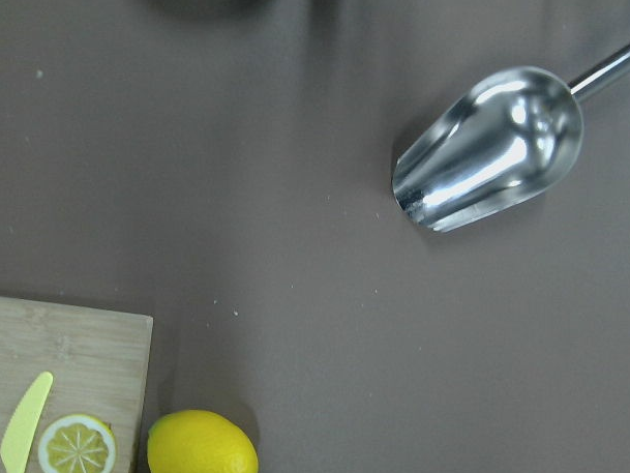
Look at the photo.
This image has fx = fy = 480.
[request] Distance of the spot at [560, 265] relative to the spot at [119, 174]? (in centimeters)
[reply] 37.9 cm
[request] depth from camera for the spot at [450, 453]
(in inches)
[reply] 16.1 in
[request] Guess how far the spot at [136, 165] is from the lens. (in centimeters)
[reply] 39.1 cm
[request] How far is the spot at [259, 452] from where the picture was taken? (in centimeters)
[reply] 39.9 cm
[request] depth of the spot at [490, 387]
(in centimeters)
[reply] 41.0 cm
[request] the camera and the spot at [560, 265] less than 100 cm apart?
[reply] yes
